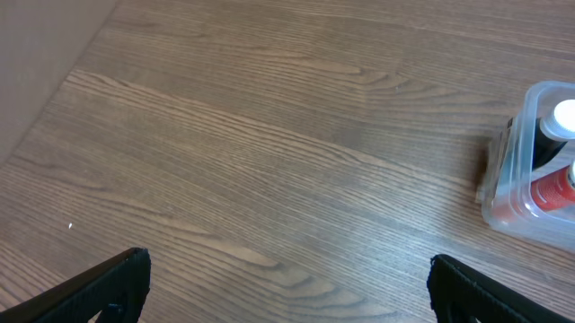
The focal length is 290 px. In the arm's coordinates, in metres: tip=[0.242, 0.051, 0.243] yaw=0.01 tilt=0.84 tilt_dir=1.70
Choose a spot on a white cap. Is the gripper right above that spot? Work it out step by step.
White cap: pixel (558, 122)
Going straight down, the gripper lands at: (317, 273)
Gap right in the picture ≈ 0.201 m
Gap up in the picture ≈ 0.112 m
Picture right, in the arm's axes = (cos(yaw), sin(yaw)) = (cos(0.01), sin(0.01)) = (1.000, 0.010)
Picture up, in the arm's axes = (-sin(yaw), cos(yaw)) = (-0.010, 1.000)
Move = gap right · picture right + gap up · picture up = 0.201 · (1.000, 0.010) + 0.112 · (-0.010, 1.000) = (0.200, 0.114) m
New position = tip + move = (0.242, 0.051) + (0.200, 0.114) = (0.442, 0.165) m
Distance to move = √(0.200² + 0.114²) = 0.230 m
Lined up (within 0.02 m)? 0.230 ≥ 0.02, so no
